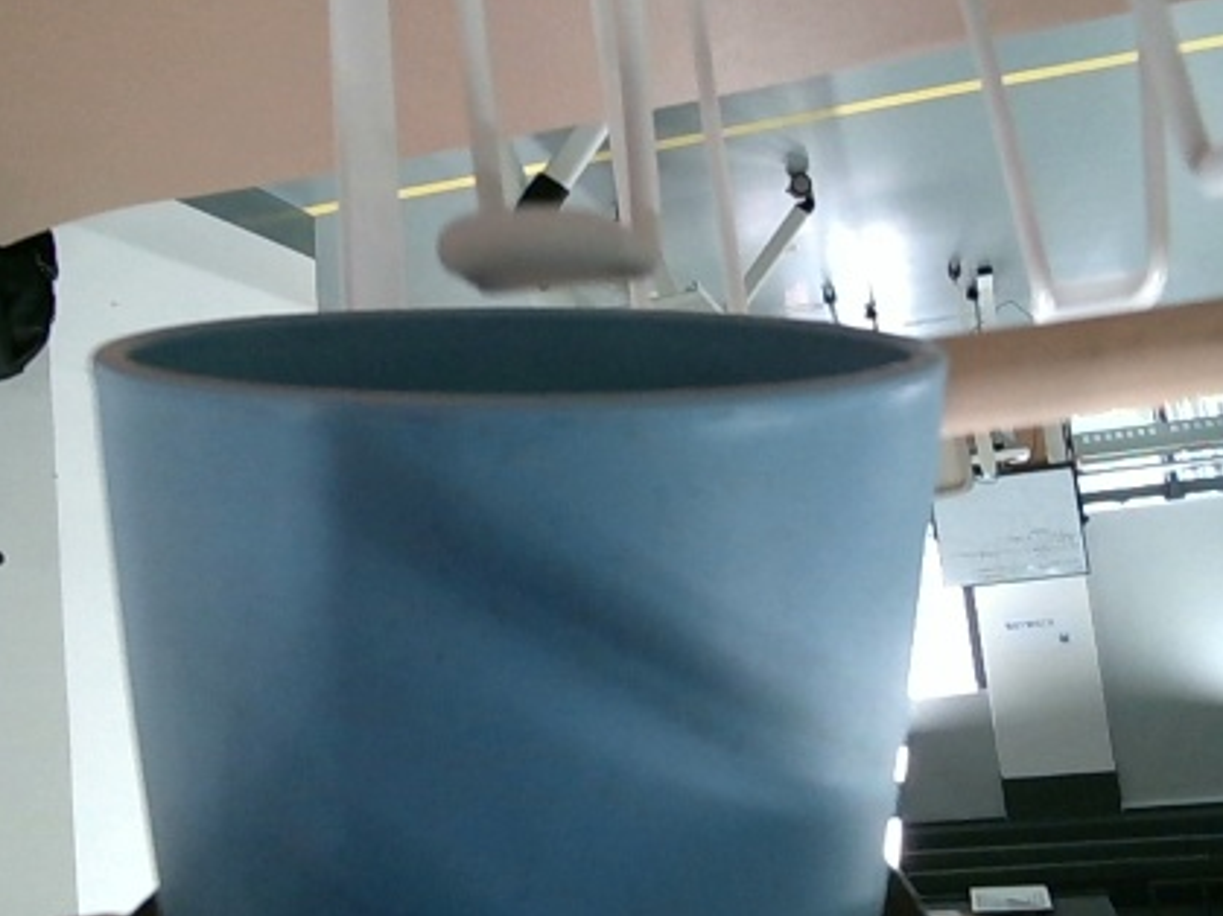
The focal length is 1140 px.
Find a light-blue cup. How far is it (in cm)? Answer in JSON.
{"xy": [518, 605], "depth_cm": 7.6}
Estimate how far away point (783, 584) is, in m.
0.09
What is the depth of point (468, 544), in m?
0.08
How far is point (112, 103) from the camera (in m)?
0.41
